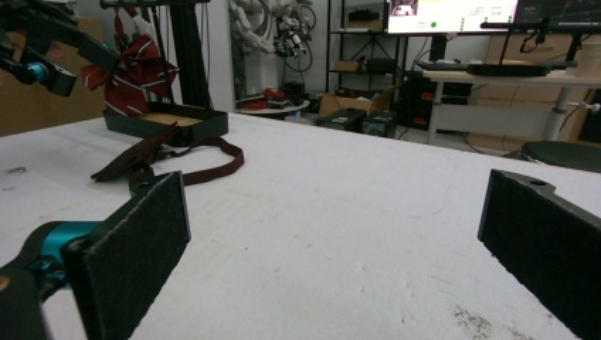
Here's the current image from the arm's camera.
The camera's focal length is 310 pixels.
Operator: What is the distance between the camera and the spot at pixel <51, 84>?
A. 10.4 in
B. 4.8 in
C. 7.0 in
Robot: A. 10.4 in
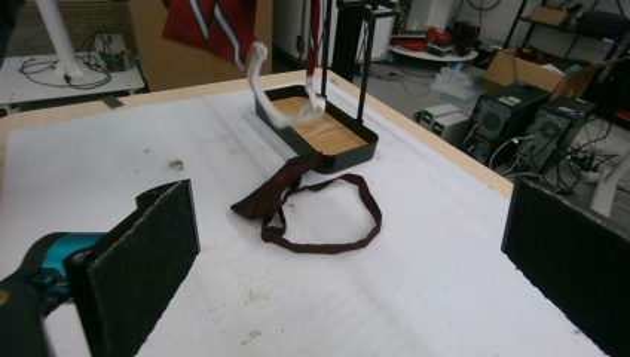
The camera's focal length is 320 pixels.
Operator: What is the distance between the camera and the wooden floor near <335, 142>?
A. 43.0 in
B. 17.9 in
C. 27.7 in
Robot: B. 17.9 in
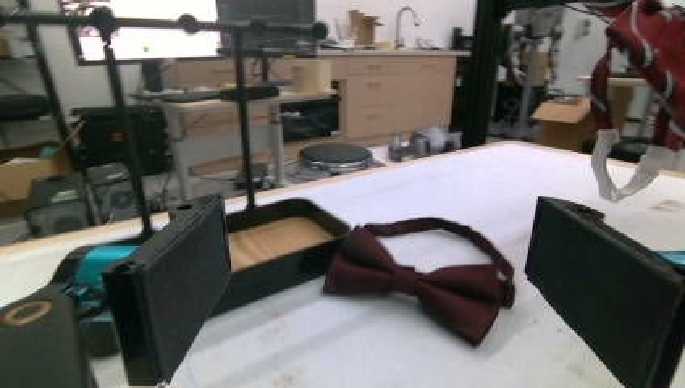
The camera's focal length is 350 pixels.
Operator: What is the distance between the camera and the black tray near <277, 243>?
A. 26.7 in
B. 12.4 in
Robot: B. 12.4 in
